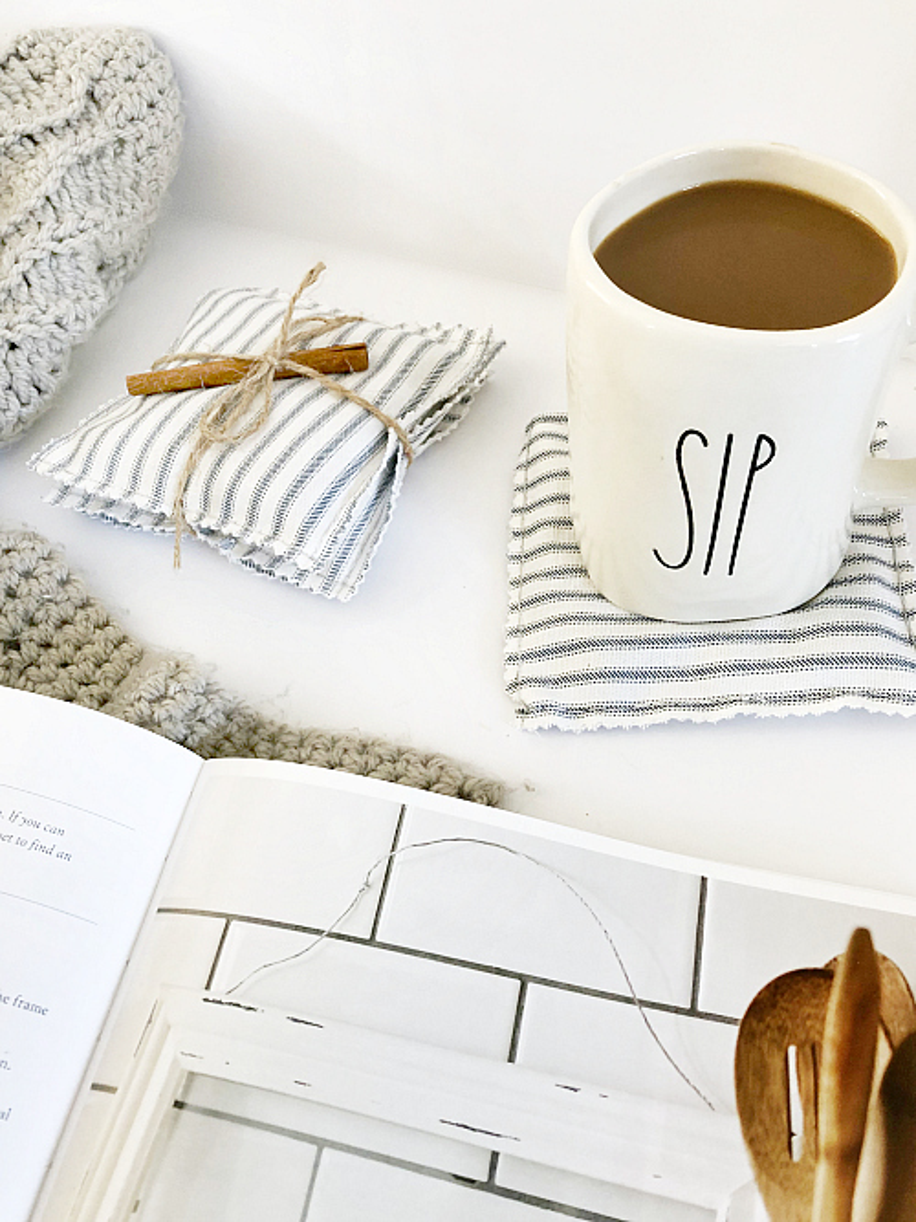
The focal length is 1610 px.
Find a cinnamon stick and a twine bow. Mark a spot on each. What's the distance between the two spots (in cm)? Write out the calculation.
Cinnamon stick: pixel (240, 365), depth ~ 49.0 cm
Twine bow: pixel (255, 392), depth ~ 48.3 cm
Offset across the image ~ 1.1 cm
Depth offset = 49.0 - 48.3 = 0.7 cm
Straight-line distance = sqrt(offset across the image**2 + depth offset**2) = sqrt(1.1**2 + 0.7**2) = 1.3 cm
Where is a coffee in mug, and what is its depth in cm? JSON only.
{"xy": [750, 257], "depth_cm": 39.5}
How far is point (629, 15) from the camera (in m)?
0.47
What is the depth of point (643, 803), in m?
0.43
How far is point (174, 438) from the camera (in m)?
0.47
